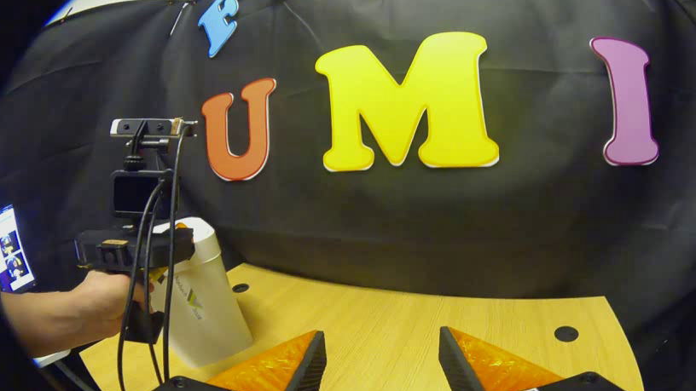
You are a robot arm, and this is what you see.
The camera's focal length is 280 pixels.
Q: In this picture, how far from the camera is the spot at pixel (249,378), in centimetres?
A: 8.7 centimetres.
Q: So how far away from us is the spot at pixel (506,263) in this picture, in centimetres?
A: It's roughly 48.3 centimetres from the lens.
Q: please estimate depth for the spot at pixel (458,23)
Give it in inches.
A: Its depth is about 15.5 inches.
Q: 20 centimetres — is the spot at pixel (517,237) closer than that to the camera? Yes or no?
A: no
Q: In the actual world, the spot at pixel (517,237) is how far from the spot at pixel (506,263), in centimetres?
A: Somewhere around 7.8 centimetres.
